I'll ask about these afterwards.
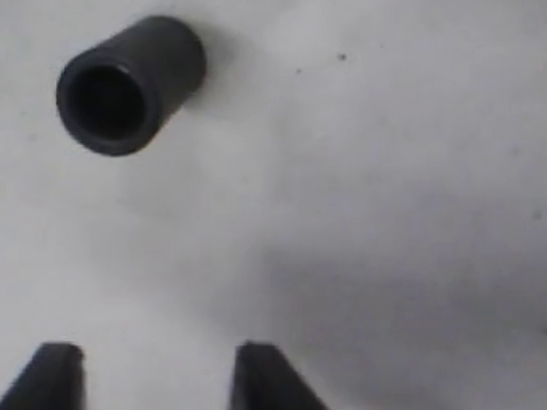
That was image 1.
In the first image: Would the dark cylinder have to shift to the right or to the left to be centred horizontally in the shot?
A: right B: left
A
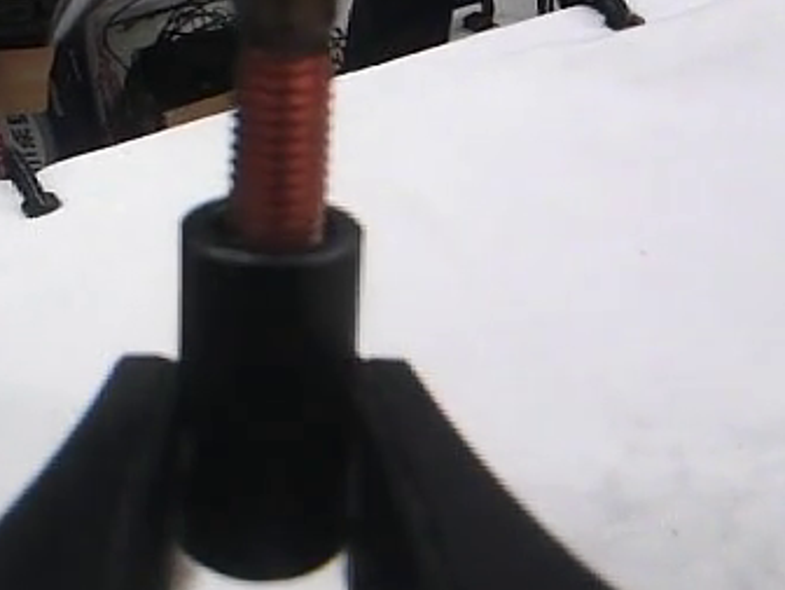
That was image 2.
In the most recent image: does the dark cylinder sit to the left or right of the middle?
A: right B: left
B
